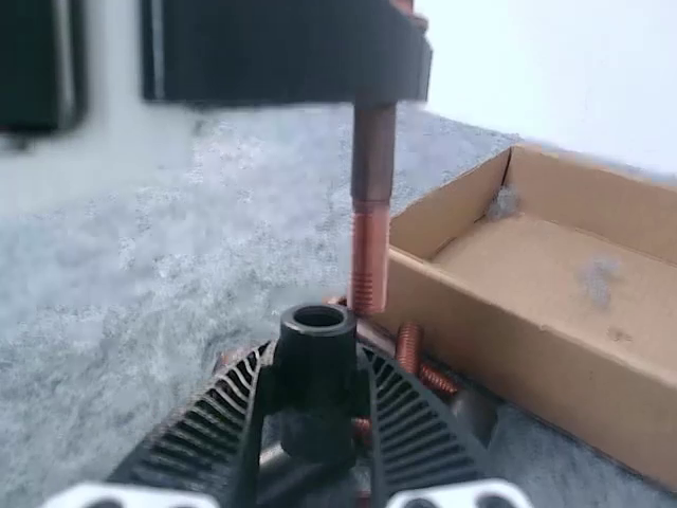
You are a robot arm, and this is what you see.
camera range to pixel column 112, row 449 ... 16 centimeters
pixel column 499, row 318 depth ... 16 centimeters
pixel column 599, row 311 depth value ... 22 centimeters
